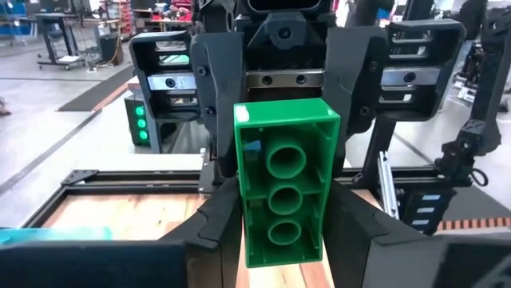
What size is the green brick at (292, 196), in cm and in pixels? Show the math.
Physical size ≈ 6.4 cm
Opposite edges: (285, 100), (297, 262)
Size in the image = √((297 − 285)² + (262 − 100)²) = 162 px
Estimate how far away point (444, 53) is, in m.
0.139
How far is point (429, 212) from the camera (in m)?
0.685
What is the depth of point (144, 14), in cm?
485.8
